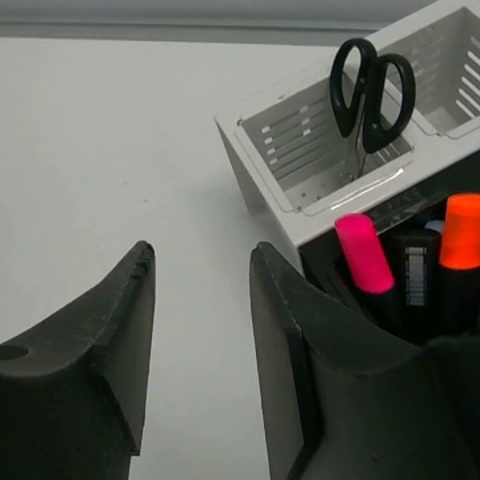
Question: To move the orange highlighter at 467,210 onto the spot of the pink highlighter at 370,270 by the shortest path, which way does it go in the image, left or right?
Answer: left

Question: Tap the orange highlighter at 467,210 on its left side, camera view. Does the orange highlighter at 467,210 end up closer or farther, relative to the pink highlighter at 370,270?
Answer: farther

